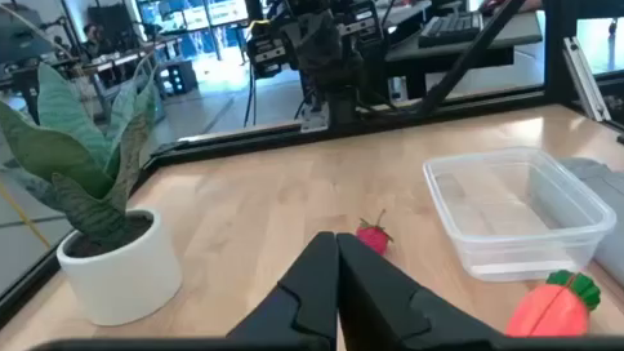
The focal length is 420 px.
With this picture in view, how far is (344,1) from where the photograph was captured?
2.095 feet

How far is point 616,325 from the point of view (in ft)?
0.926

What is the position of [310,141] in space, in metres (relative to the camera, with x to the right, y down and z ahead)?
(-0.004, -0.061, 0.753)

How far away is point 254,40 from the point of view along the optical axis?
573 mm

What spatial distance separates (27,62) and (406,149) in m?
4.878

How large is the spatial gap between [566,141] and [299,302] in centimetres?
60.4

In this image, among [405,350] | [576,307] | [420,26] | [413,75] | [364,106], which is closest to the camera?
[405,350]

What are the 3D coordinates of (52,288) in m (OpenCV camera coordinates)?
(-0.290, 0.126, 0.454)

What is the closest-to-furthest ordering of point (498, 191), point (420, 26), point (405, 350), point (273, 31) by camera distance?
point (405, 350), point (498, 191), point (273, 31), point (420, 26)

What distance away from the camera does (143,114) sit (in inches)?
14.24

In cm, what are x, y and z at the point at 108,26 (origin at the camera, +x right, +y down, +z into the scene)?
(-211.7, -155.3, 429.7)

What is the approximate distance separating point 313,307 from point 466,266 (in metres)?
0.309

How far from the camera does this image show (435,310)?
0.067 meters

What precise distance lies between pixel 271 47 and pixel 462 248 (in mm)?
378

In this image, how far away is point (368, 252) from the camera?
9.3 cm

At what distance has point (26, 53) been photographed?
420.8 cm

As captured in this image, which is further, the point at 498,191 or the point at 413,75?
the point at 413,75

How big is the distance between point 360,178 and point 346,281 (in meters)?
0.492

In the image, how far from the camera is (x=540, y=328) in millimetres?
258

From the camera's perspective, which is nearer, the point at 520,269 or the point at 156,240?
the point at 520,269

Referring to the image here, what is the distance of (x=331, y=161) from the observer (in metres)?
0.649

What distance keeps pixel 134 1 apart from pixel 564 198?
489.7cm
